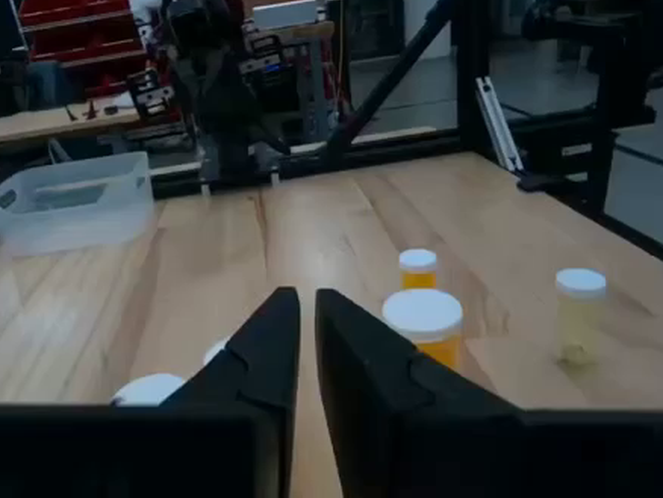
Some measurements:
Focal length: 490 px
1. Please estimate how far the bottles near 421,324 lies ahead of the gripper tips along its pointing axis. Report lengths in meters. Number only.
0.148
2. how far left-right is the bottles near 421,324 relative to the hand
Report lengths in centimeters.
7.5 right
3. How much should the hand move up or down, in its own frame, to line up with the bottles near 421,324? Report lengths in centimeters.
9.1 down
